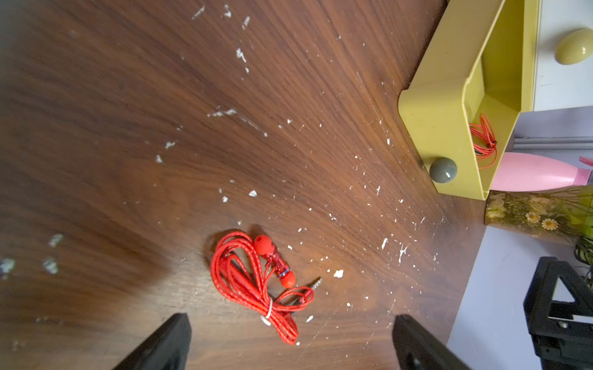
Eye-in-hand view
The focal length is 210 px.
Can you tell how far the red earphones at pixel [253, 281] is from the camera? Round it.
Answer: 14 cm
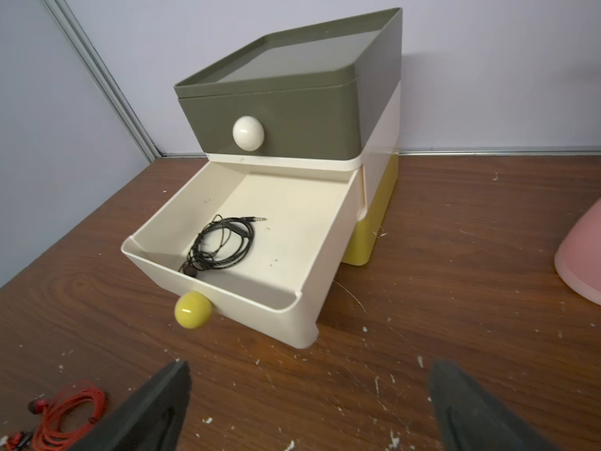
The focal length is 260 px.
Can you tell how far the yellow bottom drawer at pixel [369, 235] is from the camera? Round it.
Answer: 32 cm
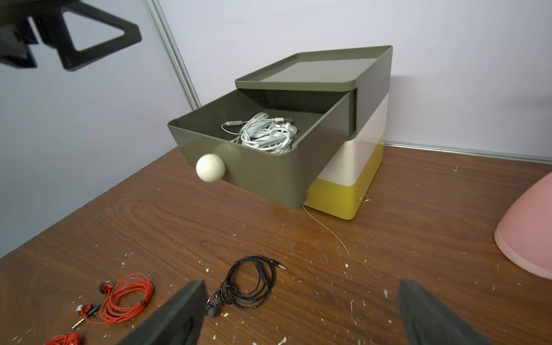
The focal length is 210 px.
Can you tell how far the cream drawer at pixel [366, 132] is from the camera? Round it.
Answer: 31 cm
